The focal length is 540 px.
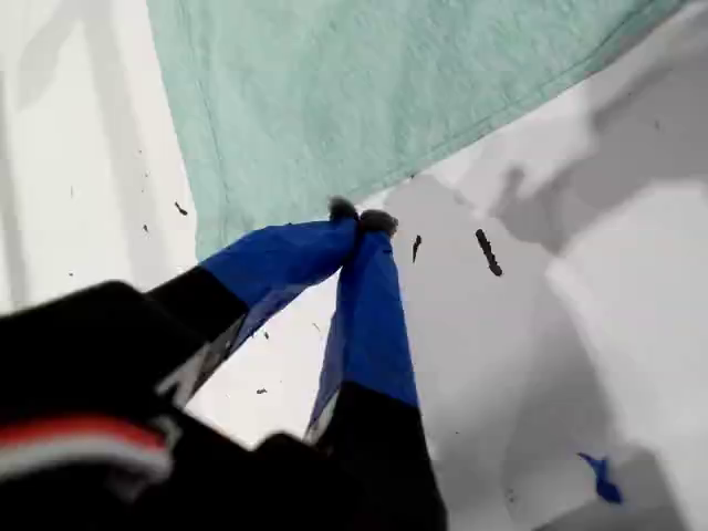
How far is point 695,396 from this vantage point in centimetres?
13.8

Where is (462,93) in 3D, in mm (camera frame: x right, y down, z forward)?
(34, -52, 163)

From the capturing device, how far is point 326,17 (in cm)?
19.3

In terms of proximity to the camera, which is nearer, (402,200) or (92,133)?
(402,200)

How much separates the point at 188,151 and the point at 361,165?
0.342 feet

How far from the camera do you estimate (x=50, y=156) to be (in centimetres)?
34.6

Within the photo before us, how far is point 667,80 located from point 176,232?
0.213 metres

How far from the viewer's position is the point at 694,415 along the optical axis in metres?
0.139

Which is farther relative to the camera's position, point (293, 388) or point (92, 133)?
point (92, 133)

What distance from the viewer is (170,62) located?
0.256 m

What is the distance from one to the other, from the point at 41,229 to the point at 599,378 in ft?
1.158

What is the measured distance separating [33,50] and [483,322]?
33.3 cm

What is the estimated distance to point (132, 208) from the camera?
0.292 meters

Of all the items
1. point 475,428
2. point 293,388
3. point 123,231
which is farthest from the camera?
point 123,231

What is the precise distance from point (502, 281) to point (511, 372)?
28mm

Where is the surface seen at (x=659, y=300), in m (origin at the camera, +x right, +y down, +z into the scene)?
(0.079, 0.009, 0.140)

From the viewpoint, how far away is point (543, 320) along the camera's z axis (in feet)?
0.519

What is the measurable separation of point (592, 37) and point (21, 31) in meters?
0.356

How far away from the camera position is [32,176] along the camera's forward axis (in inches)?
14.36

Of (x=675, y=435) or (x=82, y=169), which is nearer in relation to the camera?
(x=675, y=435)

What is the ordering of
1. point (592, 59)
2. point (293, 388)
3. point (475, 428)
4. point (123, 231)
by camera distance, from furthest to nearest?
point (123, 231) → point (293, 388) → point (475, 428) → point (592, 59)

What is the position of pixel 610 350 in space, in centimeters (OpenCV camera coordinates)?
(7.1, 2.3, 14.9)

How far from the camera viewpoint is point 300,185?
210 millimetres
